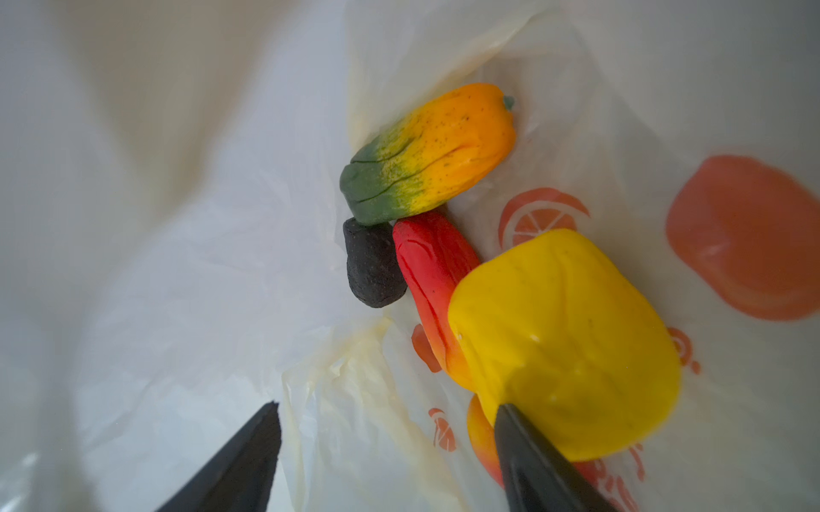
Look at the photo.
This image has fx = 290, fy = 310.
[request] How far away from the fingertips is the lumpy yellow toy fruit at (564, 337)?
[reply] The gap is 62mm.
